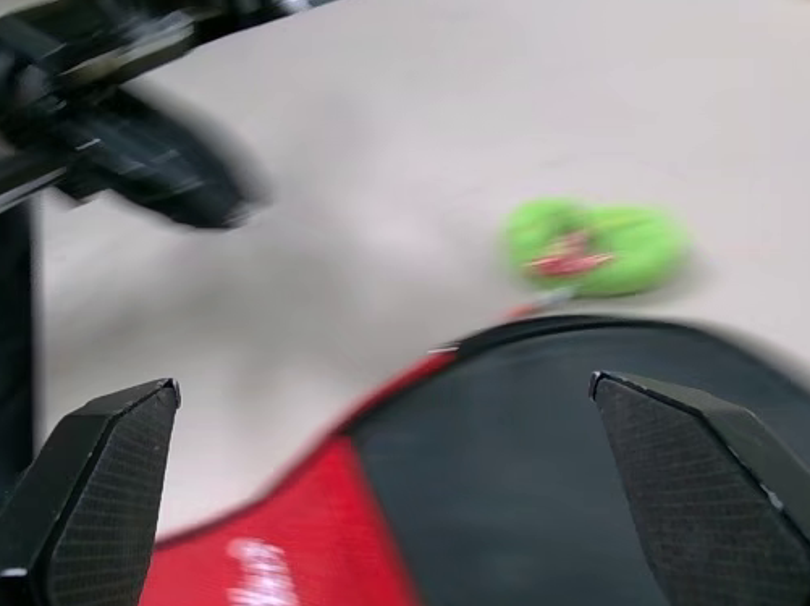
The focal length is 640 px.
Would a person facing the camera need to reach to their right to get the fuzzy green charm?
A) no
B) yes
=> A)
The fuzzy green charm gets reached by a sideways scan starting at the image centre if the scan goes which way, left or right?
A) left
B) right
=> B)
